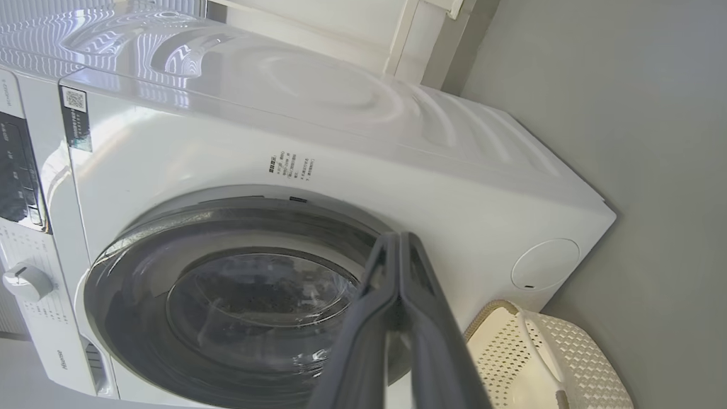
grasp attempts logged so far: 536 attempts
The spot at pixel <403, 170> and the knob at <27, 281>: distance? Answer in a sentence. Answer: The 3D distance between the spot at pixel <403, 170> and the knob at <27, 281> comes to 48.2 centimetres.
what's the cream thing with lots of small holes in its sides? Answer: a plastic basket
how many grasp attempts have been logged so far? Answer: 536 attempts have been logged so far.
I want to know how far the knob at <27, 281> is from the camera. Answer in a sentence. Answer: The distance between the camera and the knob at <27, 281> comes out to 44.1 centimetres.
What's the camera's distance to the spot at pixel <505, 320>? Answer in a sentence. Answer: As far as I can tell, the spot at pixel <505, 320> is 56.3 centimetres from the camera.
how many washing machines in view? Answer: There is one washing machine.
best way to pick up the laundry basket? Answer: grip it by the handle or rim
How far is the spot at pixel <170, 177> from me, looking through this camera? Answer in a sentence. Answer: Seen from the camera, the spot at pixel <170, 177> lies at a depth of 38.6 centimetres.
